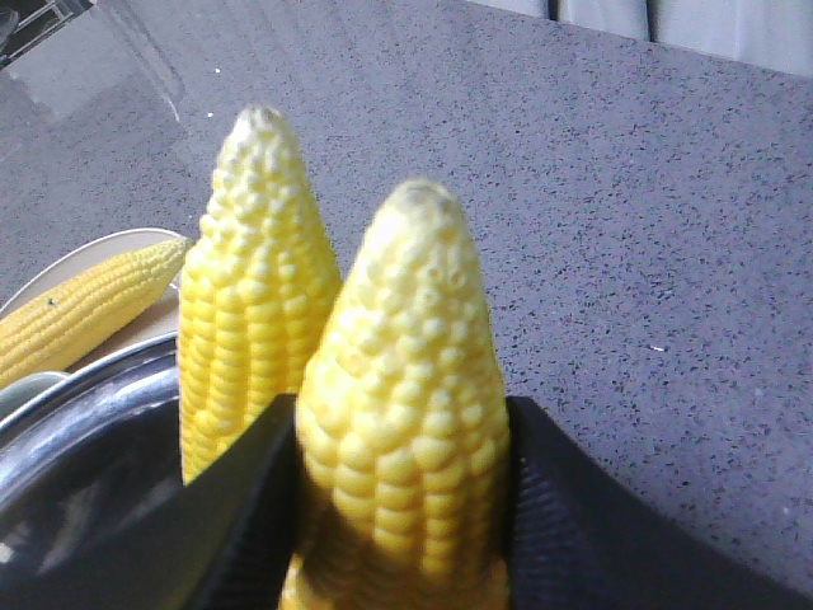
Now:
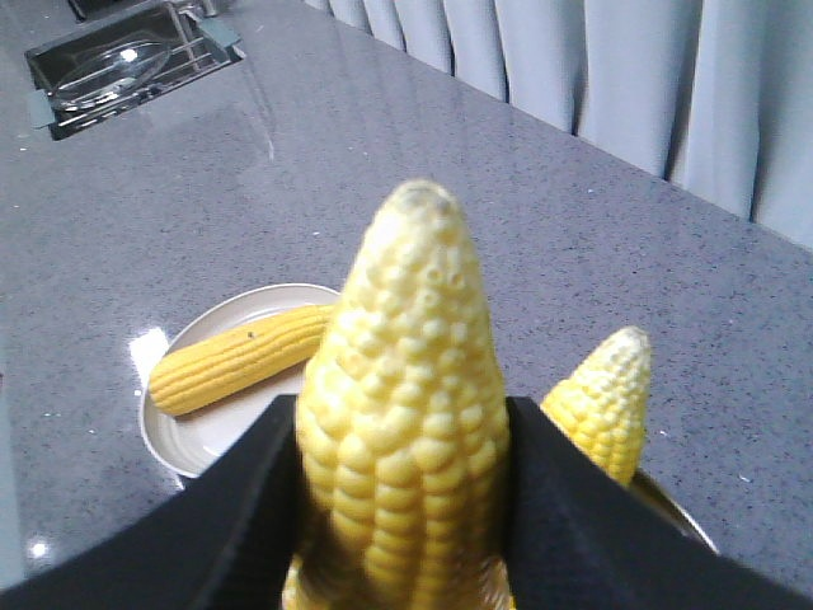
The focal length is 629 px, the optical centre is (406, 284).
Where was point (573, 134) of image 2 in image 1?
out of view
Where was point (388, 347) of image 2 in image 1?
moved
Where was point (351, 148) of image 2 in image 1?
[203, 70]
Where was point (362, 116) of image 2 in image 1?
[216, 33]
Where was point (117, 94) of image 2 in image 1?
out of view
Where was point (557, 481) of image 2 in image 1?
on the gripper
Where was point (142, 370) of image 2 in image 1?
out of view
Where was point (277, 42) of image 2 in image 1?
out of view
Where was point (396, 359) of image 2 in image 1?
moved
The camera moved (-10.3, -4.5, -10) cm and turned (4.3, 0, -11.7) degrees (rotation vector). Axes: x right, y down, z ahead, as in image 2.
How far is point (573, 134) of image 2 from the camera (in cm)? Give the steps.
Same point in image 1: out of view, so can't triangulate
Depth by eye: about 72.1 cm
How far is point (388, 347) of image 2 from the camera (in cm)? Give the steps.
Same point in image 1: it moved, so can't triangulate
Depth by eye: about 9.2 cm
